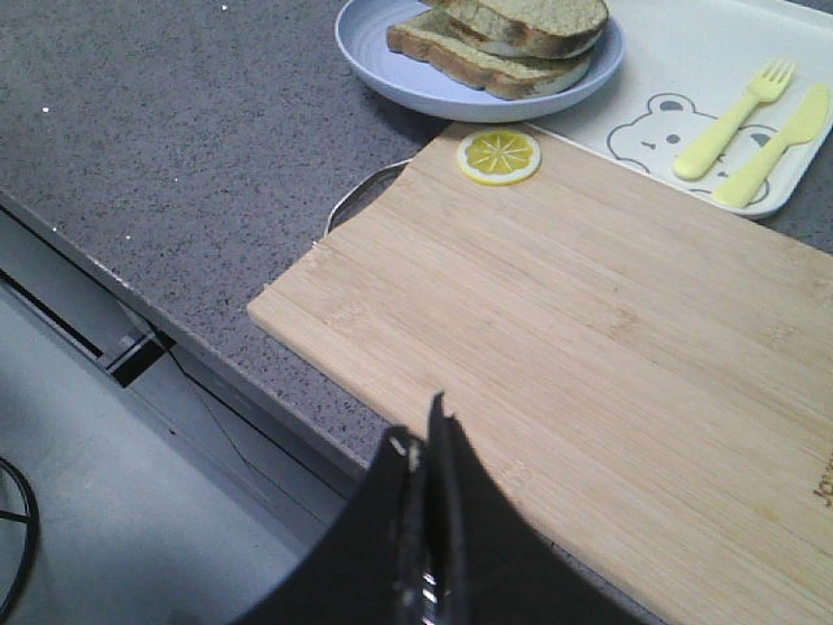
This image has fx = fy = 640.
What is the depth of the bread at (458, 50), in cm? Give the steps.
True span: about 15.1 cm
Endpoints: (388, 30), (572, 83)
Apparent span = sqrt((572 - 388)^2 + (83 - 30)^2) = 191 px
Distance from the camera = focal length * true span / apparent span = 640 * 15.1 / 191 = 50.6 cm
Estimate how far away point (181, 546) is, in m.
1.16
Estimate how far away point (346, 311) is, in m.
0.38
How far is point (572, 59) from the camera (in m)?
0.48
